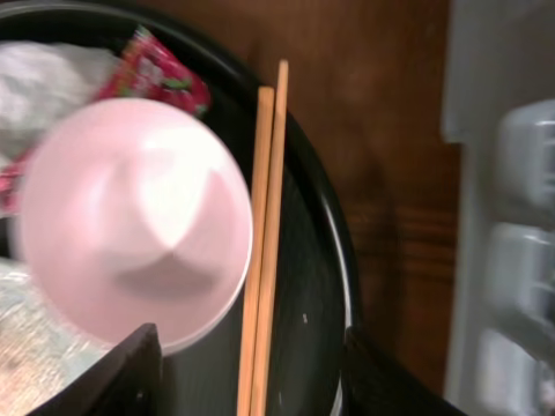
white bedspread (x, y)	no white bedspread in this image
straight-line distance the bowl seen at x=138, y=220 to the spot at x=69, y=43	11.2 cm
pixel of the chopsticks	x=265, y=231
estimated depth of the spot at x=391, y=126	20.7 cm
